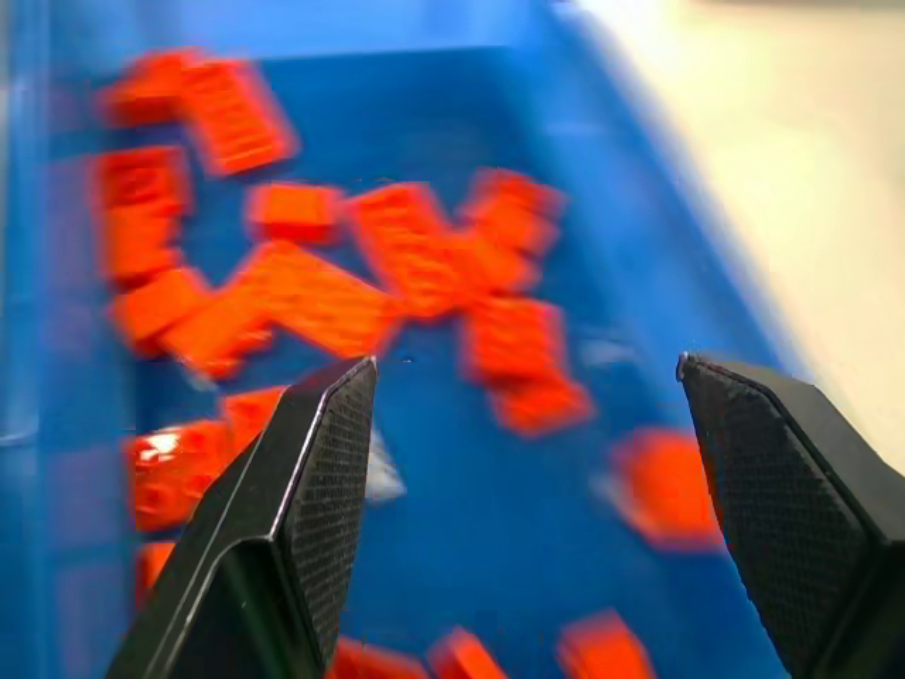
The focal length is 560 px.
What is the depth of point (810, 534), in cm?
6.5
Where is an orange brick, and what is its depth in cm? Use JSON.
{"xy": [143, 311], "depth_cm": 18.1}
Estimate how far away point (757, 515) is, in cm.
7.6
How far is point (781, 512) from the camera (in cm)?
7.0
